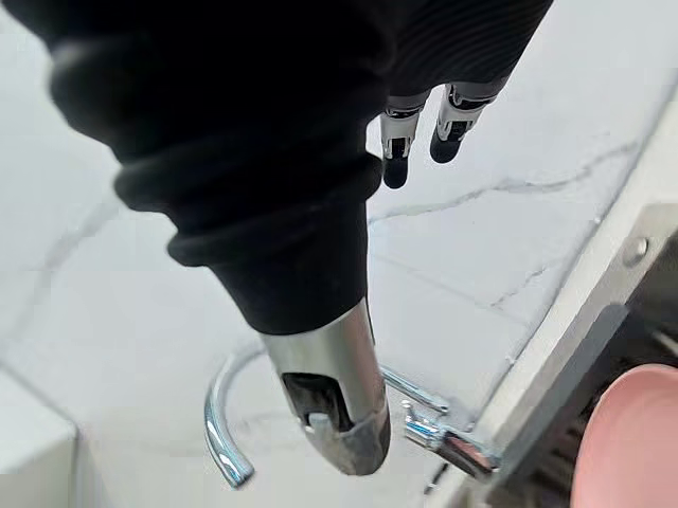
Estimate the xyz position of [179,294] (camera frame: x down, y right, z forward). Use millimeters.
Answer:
(49, -265, 564)

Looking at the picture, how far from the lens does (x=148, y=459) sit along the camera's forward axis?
26.04 inches

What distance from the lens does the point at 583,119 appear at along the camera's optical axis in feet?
1.288

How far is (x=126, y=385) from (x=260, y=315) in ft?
2.413

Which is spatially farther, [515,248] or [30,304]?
[30,304]

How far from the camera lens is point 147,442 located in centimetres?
65.4

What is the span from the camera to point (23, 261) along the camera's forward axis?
0.672 meters

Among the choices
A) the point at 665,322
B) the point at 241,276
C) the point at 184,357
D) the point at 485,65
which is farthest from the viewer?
the point at 184,357

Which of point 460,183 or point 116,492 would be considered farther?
point 116,492

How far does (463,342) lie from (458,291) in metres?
0.075

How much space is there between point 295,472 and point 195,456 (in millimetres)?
204

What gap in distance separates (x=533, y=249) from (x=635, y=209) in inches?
4.42

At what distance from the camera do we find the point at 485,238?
443 millimetres

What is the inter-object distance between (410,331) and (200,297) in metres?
0.354

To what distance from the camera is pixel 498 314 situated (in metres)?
0.448

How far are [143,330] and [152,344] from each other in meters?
0.031

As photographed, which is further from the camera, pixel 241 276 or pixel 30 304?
pixel 30 304

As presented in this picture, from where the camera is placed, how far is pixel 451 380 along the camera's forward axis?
1.566ft

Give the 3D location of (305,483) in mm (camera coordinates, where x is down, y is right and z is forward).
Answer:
(387, -44, 572)

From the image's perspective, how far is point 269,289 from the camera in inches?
2.39

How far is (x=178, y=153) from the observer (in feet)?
0.160

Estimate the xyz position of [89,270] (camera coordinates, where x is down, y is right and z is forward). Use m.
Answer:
(0.007, -0.463, 0.615)

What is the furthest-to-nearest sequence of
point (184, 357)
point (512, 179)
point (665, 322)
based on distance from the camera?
point (184, 357) → point (512, 179) → point (665, 322)
